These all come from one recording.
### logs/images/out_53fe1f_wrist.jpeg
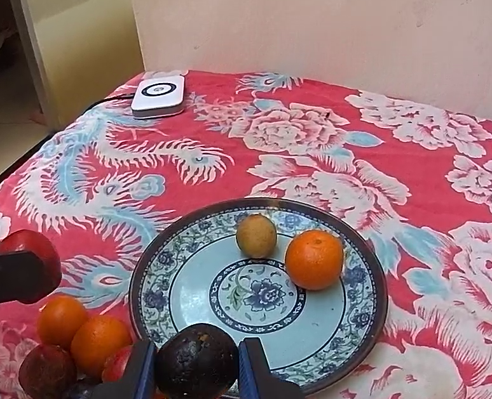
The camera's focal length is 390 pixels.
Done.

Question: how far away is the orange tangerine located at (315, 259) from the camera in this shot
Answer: around 21.2 centimeters

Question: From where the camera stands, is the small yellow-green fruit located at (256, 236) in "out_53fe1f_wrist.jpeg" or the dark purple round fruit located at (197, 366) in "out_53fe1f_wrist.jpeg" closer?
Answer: the dark purple round fruit

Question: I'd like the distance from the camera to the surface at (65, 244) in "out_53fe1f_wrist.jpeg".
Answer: around 27.0 centimeters

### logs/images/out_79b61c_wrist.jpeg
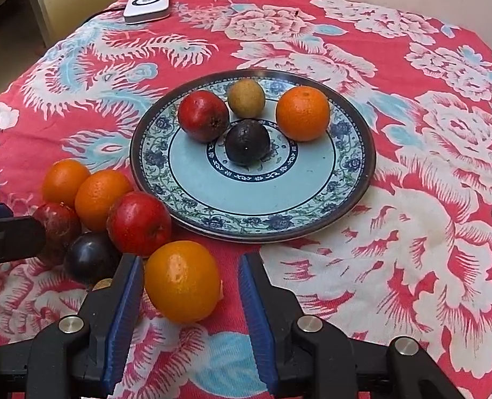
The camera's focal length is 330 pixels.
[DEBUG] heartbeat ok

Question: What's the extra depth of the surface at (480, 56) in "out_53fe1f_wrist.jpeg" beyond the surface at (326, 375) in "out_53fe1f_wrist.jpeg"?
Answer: around 21.2 centimeters

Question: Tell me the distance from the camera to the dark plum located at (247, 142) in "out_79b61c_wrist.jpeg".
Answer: around 18.5 centimeters

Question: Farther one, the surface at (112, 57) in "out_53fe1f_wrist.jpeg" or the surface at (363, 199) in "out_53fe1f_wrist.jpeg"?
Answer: the surface at (112, 57) in "out_53fe1f_wrist.jpeg"

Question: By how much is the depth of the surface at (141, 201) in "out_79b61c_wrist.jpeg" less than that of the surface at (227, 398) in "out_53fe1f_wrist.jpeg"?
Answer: 3.2 centimeters

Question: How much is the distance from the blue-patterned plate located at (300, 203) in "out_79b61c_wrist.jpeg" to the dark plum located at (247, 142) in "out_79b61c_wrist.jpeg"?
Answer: around 4.5 centimeters

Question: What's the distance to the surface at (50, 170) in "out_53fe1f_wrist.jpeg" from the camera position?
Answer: around 35.0 centimeters

